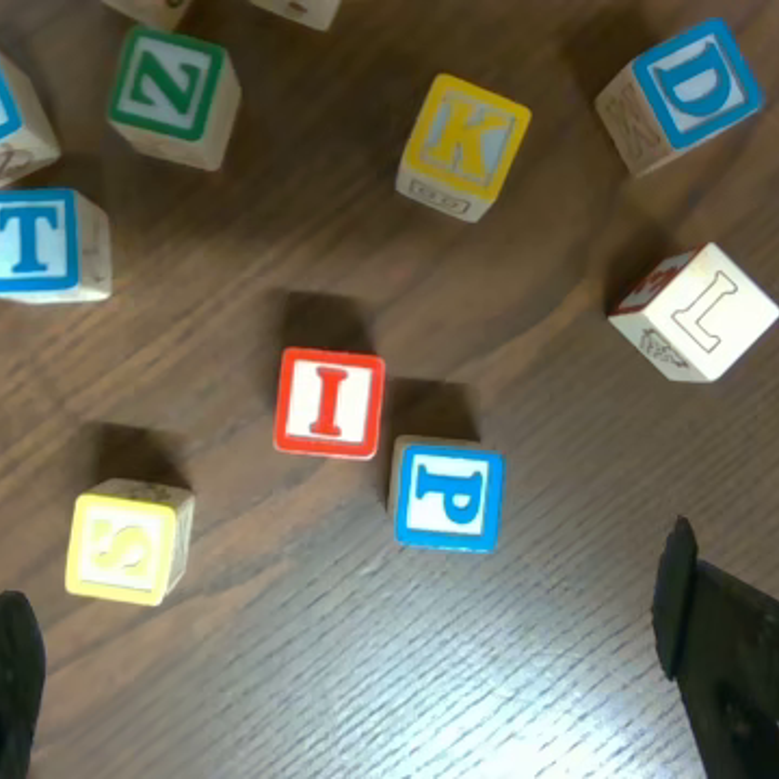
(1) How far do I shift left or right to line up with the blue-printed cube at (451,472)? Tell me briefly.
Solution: Roughly 0.034 m to the right.
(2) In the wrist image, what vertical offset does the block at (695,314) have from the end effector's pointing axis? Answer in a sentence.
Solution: Jog 0.005 m up.
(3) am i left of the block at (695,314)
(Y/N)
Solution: Y.
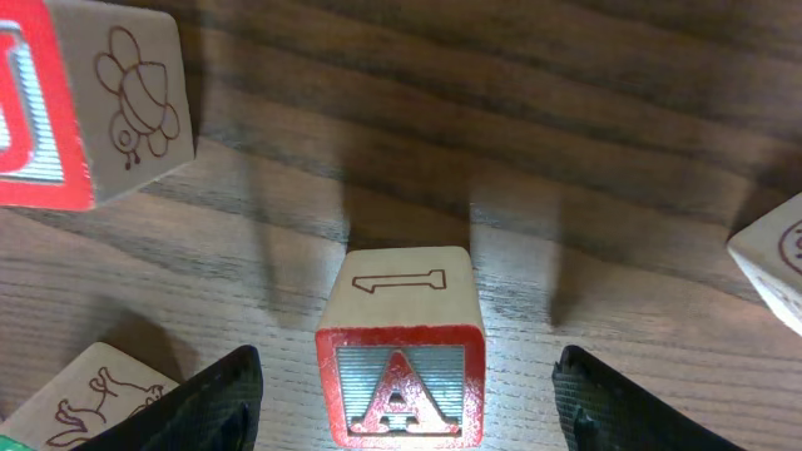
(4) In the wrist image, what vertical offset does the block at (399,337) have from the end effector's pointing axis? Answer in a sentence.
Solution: Jog 0.025 m up.
